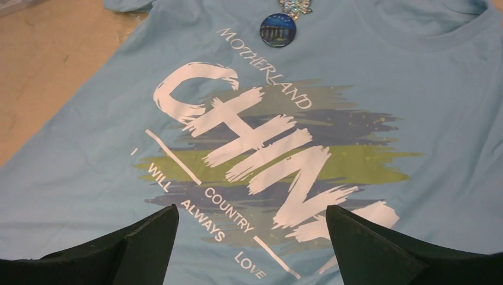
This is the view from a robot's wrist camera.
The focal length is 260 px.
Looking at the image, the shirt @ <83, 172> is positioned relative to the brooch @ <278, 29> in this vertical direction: down.
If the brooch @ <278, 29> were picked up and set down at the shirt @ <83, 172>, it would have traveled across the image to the left.
